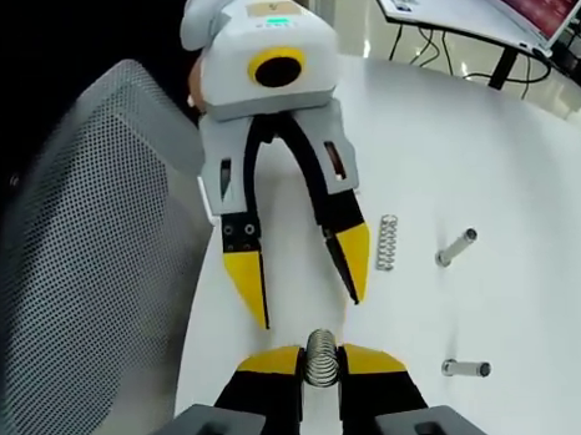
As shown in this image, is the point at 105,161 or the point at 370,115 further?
the point at 370,115

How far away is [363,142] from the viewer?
296 mm

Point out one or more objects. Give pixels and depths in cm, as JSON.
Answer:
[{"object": "loose spring", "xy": [388, 241], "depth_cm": 23.3}]

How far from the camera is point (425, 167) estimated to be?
0.893 feet

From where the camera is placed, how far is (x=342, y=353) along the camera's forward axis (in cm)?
10.4

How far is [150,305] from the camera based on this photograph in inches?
8.86

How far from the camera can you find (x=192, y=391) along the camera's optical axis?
0.604ft

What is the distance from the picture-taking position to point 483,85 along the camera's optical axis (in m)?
0.360

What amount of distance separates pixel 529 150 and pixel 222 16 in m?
0.451

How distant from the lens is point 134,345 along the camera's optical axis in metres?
0.197

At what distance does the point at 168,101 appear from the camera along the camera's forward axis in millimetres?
219

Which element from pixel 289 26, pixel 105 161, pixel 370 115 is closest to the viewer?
pixel 289 26

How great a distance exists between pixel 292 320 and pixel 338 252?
89 mm

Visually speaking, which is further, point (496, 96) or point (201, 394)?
point (496, 96)

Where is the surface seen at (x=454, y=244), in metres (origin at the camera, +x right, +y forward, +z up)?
(0.136, 0.188, -0.022)

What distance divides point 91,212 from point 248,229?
143 millimetres

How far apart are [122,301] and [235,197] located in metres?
0.156

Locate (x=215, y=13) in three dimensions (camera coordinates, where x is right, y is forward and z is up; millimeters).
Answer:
(-40, 99, 103)
